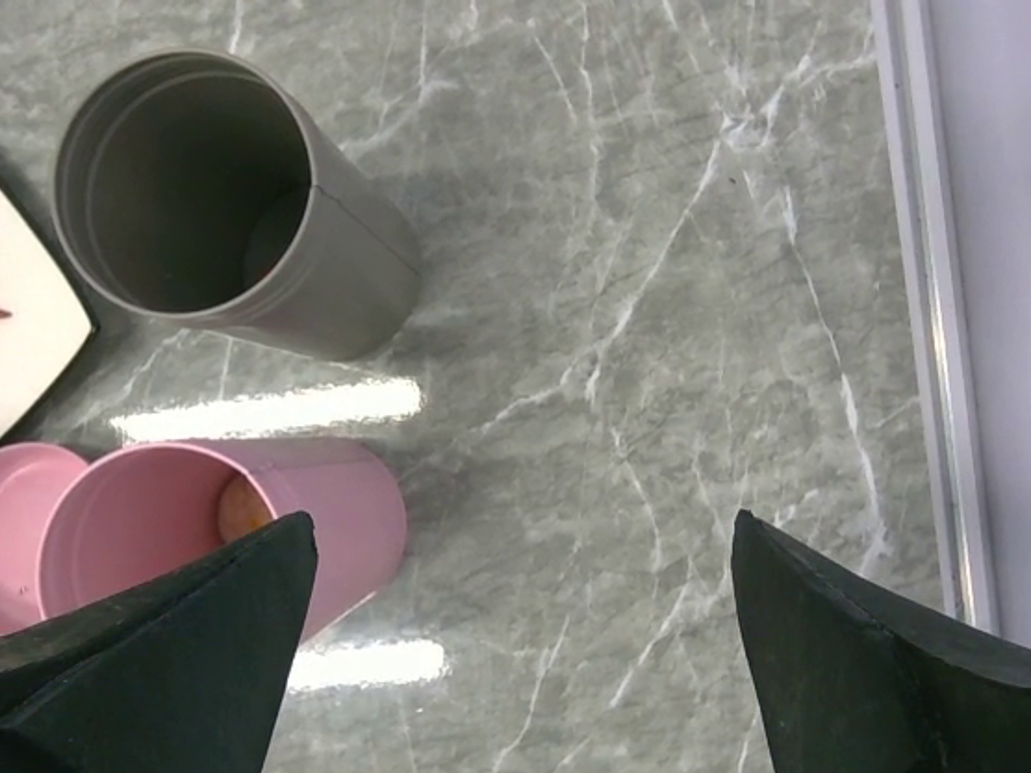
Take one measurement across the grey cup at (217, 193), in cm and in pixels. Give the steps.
Real size ≈ 16.9 cm
Endpoints: (57, 155), (414, 240)
Size in the image = √((414 − 57)² + (240 − 155)²) = 367 px
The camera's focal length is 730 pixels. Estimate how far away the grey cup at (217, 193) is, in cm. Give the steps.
Depth = focal length × real size ÷ size in the image = 730 × 16.9 ÷ 367 = 33.6 cm
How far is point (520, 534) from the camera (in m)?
0.42
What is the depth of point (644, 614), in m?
0.42
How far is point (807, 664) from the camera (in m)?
0.10
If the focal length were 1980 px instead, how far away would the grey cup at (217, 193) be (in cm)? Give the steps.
Depth = focal length × real size ÷ size in the image = 1980 × 16.9 ÷ 367 = 91.2 cm
